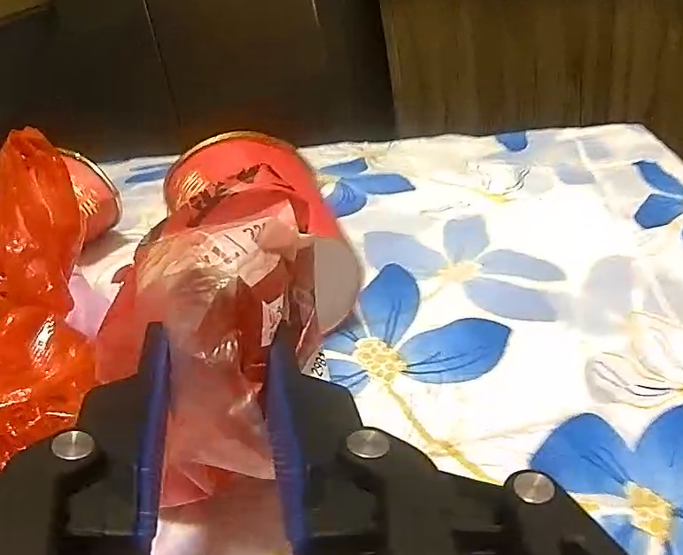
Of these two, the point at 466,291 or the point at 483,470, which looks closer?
the point at 483,470

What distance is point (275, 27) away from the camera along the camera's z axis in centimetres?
75.2

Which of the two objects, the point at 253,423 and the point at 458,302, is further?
the point at 458,302

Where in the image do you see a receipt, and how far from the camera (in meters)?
[221,285], 0.117 meters

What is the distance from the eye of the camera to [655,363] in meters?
0.200

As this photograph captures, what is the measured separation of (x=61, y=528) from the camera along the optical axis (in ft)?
0.209

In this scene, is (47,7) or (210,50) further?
(47,7)

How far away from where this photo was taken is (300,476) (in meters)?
0.082

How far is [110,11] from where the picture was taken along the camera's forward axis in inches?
35.44

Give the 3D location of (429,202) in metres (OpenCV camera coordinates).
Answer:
(0.053, -0.043, 0.322)

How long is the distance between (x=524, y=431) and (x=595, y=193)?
0.668 ft

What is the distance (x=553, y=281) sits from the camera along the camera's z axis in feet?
0.834

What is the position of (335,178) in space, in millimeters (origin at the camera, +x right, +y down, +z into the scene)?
(-3, -64, 352)

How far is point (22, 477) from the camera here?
0.067m

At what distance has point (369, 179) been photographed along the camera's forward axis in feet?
1.155

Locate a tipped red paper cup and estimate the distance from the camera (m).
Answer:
[265,188], 0.145 m

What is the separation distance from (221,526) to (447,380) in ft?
0.308

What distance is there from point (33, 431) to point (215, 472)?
0.052 metres

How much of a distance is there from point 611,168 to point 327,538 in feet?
1.131
